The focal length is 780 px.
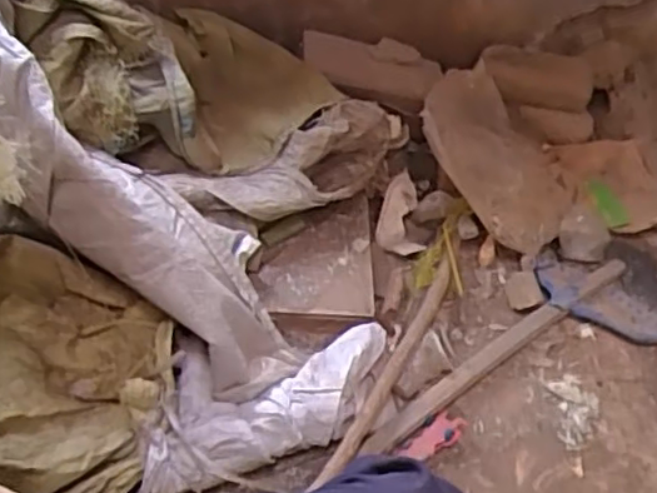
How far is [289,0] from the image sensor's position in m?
1.44

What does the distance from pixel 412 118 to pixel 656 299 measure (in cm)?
49.9

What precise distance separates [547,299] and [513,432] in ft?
0.72

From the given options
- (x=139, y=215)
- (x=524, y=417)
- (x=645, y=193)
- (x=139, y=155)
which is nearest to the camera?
(x=139, y=215)

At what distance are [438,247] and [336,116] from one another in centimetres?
26.9

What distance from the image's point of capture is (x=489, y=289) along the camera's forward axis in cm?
126.4

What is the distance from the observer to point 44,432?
976mm

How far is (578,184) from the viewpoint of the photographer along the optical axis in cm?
136.7

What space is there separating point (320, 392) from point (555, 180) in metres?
0.57

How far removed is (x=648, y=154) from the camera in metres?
1.46

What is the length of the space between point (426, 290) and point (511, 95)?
1.453 feet

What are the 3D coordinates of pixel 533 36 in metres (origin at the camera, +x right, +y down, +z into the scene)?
(0.376, -0.384, 1.434)

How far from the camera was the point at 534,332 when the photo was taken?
1.19 metres

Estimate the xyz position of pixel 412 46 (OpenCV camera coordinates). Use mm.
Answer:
(156, -371, 1454)

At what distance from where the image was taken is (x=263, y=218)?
121.1 centimetres

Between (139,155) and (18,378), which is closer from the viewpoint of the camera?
(18,378)

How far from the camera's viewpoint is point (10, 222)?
1.02m

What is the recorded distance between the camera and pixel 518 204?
1.30 meters

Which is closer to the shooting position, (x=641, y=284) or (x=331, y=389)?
(x=331, y=389)

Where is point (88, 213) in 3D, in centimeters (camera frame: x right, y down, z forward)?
(-29.3, -4.1, 95.7)

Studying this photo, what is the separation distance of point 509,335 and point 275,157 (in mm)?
456

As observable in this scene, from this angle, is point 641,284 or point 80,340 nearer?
point 80,340

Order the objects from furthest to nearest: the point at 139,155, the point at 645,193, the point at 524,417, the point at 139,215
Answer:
the point at 645,193, the point at 139,155, the point at 524,417, the point at 139,215
